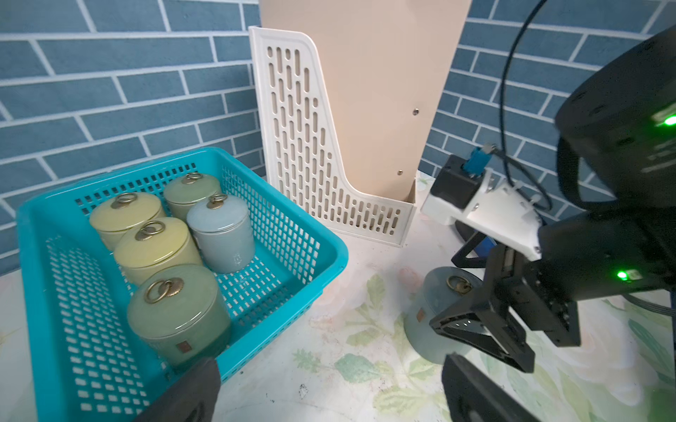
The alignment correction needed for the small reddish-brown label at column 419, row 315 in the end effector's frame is 104 millimeters right and 124 millimeters down.
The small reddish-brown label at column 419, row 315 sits 213 millimeters from the gripper's fingertips.
